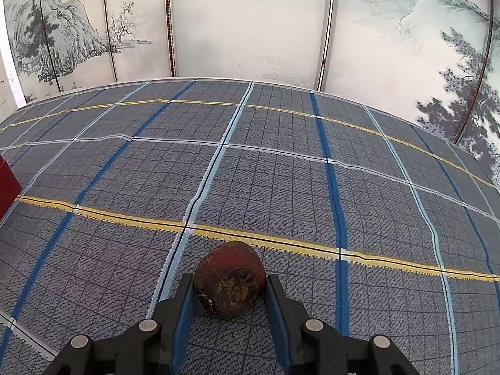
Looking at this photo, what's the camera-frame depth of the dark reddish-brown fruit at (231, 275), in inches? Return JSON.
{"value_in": 4.0}
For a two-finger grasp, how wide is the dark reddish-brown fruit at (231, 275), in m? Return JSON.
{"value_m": 0.034}
